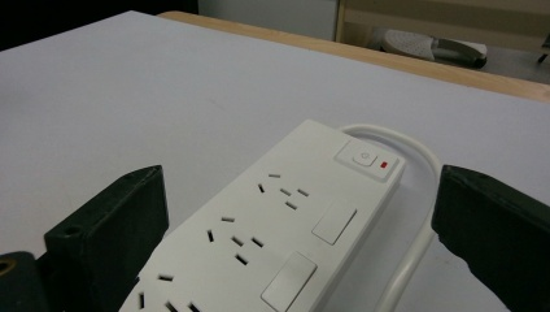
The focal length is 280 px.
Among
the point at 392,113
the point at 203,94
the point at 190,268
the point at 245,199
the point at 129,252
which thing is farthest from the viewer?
the point at 203,94

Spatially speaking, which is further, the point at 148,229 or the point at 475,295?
the point at 475,295

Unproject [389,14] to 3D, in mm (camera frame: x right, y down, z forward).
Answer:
(526, -641, 1278)

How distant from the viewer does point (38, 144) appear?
25.7cm

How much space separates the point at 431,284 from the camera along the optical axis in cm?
15.8

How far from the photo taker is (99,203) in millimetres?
68

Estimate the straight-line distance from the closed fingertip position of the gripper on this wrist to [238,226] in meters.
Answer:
0.065

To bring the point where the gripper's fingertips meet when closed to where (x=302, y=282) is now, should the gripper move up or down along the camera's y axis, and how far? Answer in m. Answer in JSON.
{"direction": "down", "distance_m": 0.055}

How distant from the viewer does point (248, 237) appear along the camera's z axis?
15.4 centimetres

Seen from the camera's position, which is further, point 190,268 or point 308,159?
point 308,159

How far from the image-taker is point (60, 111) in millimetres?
298

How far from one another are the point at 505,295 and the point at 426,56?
70.60 inches

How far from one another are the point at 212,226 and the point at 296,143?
8.9cm

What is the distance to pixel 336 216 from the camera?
6.42 inches

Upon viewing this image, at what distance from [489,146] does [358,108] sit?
4.61 inches

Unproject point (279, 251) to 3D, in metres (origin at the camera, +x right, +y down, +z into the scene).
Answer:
(0.003, 0.050, 0.148)

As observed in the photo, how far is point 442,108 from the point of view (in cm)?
28.6

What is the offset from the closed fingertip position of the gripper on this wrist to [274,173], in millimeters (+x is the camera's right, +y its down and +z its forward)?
(-9, 5, 78)

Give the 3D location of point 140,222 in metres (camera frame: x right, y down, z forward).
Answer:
(-0.036, 0.018, 0.076)

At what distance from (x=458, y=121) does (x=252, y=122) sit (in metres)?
0.198

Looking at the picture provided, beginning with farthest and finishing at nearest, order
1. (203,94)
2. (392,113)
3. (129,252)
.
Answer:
1. (203,94)
2. (392,113)
3. (129,252)

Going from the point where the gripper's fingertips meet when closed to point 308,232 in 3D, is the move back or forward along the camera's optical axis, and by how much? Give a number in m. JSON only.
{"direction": "forward", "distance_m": 0.043}

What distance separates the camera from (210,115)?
286 millimetres

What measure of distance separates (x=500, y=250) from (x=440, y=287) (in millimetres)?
108

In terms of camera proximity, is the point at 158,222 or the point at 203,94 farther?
the point at 203,94

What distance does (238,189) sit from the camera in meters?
0.181

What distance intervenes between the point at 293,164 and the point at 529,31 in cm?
140.5
